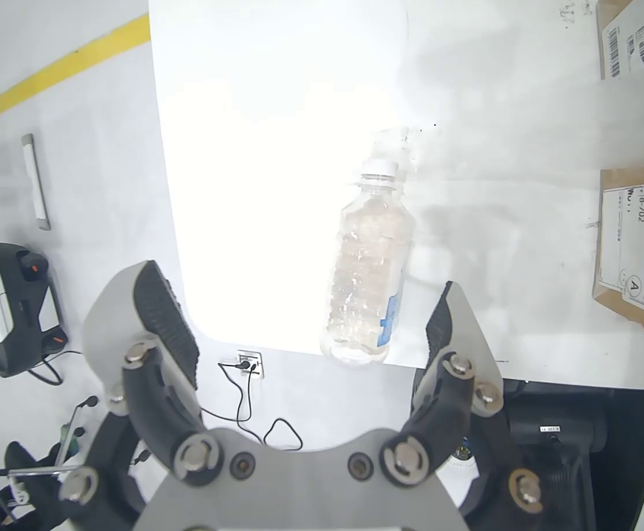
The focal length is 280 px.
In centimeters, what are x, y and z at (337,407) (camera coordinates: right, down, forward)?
(6.0, 55.2, 105.7)

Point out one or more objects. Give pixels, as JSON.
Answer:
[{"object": "clear plastic bottle", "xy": [369, 275]}]

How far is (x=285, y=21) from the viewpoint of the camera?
25.6 centimetres

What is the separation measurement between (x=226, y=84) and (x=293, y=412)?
1146 millimetres

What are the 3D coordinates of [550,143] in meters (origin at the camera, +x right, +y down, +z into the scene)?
(0.184, -0.098, 0.224)

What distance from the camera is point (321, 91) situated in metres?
0.262

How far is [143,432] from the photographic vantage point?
6.4cm

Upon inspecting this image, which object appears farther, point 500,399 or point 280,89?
point 280,89

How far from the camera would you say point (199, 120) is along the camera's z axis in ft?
0.991

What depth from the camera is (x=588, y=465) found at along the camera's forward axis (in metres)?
0.570

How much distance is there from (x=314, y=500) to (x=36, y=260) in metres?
1.993

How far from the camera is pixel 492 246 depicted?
9.92 inches

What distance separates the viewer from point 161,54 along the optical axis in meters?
0.296

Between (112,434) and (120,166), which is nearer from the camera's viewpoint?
(112,434)

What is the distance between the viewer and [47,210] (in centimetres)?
129.4

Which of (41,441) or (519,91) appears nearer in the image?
(519,91)

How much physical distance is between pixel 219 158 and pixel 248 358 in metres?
0.970

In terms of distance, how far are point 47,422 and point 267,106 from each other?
276.4 centimetres
